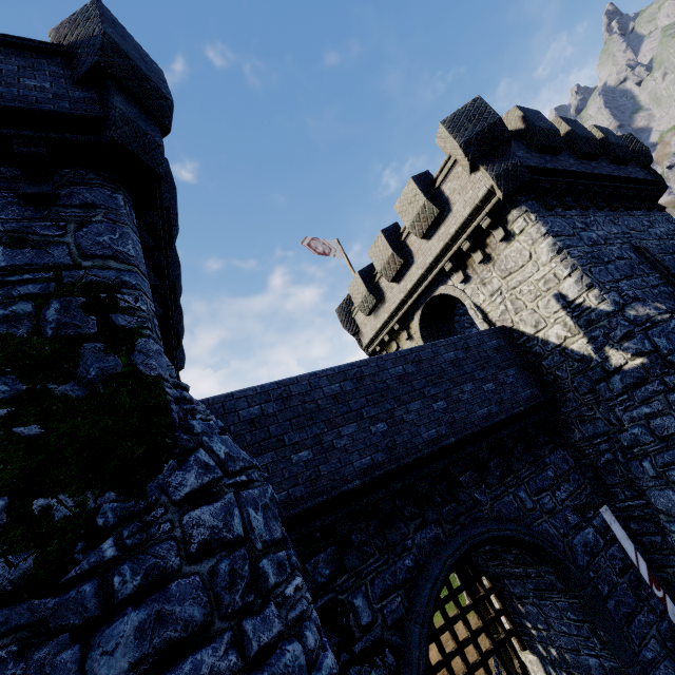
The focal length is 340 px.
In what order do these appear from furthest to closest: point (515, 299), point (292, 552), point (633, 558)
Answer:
1. point (515, 299)
2. point (633, 558)
3. point (292, 552)

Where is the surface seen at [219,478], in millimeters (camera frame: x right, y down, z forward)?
(-1243, 1489, 3568)

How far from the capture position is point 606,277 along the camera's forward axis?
29.4 ft

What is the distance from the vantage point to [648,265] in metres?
10.4

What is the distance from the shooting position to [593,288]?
8.76 meters

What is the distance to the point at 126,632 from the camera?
2.60 m

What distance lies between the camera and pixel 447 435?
316 inches

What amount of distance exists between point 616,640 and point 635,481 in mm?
3542

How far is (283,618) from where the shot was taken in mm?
3137

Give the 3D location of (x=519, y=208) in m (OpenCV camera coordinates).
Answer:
(5.40, -3.83, 10.02)

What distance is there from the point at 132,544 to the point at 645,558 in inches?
469

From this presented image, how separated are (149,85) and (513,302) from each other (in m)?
10.5

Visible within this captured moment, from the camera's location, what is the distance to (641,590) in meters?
8.14

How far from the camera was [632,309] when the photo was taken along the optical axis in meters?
8.32

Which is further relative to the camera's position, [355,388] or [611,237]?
[611,237]

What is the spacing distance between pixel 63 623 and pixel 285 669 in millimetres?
1782

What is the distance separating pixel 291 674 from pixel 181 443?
2.31m

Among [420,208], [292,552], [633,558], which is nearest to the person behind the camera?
[292,552]

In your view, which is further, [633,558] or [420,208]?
[420,208]

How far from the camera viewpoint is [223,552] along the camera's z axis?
316cm

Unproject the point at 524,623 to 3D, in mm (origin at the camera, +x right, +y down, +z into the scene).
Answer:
(5166, 7901, 9312)

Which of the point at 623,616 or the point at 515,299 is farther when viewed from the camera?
the point at 515,299

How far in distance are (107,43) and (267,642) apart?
320 inches
